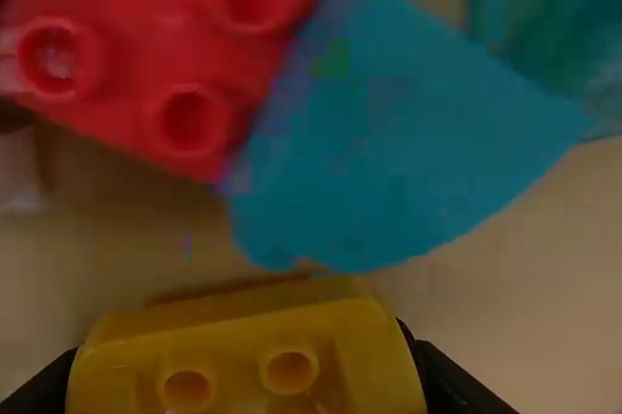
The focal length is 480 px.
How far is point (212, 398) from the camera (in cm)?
7.6
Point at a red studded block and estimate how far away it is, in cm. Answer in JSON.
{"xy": [129, 36], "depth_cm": 6.0}
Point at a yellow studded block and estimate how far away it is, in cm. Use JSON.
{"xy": [232, 336], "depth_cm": 7.8}
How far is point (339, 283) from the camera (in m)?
0.087
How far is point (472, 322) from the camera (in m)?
0.113
